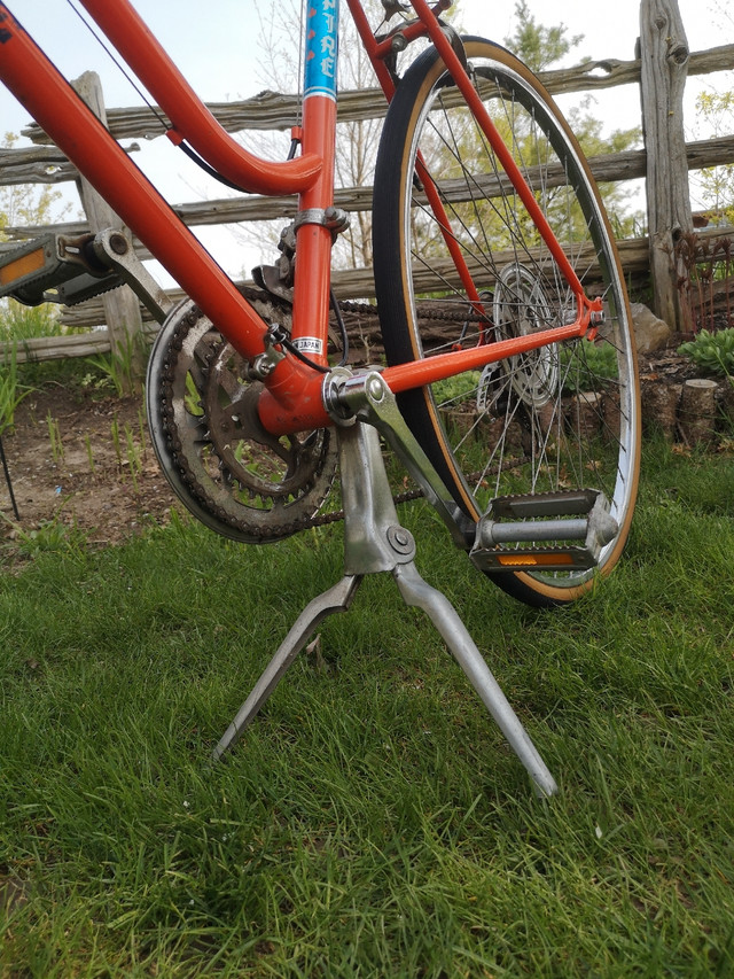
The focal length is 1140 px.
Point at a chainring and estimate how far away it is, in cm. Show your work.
Pixel: (229, 436)
Opposite edges: (163, 326), (289, 535)
Size in pixels = sqrt((289 - 163)^2 + (535 - 326)^2) = 244 px
Real size: about 19.7 cm
Distance from the camera = focal length * real size / size in pixels = 1140 * 19.7 / 244 = 92.0 cm
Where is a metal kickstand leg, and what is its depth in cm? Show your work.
Pixel: (396, 559)
Opposite edges: (341, 428), (540, 793)
Size in pixels = sqrt((540 - 341)^2 + (793 - 428)^2) = 416 px
Real size: about 32.1 cm
Distance from the camera = focal length * real size / size in pixels = 1140 * 32.1 / 416 = 88.0 cm
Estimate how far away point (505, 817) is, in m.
0.808
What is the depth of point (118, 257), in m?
0.871
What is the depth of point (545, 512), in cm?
92.3
